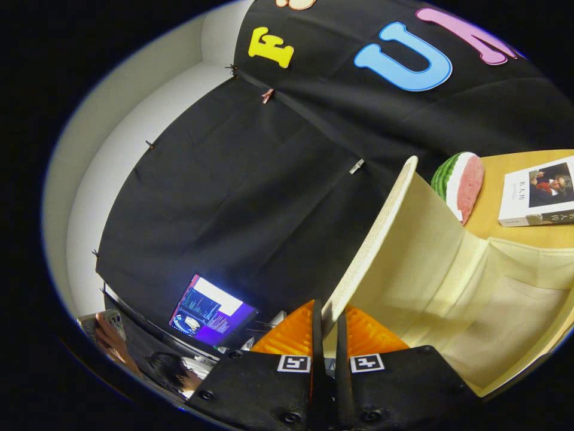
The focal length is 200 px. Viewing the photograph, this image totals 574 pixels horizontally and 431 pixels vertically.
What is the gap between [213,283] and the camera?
2.618ft

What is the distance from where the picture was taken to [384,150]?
0.804 meters

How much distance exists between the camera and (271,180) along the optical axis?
98.9 cm

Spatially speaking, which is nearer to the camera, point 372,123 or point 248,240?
point 372,123

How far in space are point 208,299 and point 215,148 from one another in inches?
35.00

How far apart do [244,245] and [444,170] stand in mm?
940

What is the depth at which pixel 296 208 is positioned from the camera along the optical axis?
1.002 metres

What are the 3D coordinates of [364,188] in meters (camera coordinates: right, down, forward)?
(0.410, -0.172, 0.986)

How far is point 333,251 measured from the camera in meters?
0.996

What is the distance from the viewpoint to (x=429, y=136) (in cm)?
56.3

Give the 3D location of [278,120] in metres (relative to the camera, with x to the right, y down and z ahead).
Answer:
(-0.075, -0.616, 1.004)

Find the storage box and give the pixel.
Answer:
[499, 299]

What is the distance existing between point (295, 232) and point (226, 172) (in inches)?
20.66

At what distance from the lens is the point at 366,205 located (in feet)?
3.236

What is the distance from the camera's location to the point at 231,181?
1.010m

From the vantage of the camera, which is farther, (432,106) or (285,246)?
(285,246)

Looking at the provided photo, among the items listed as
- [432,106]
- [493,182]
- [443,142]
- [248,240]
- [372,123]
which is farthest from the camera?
[248,240]

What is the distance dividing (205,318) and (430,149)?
136.8 centimetres
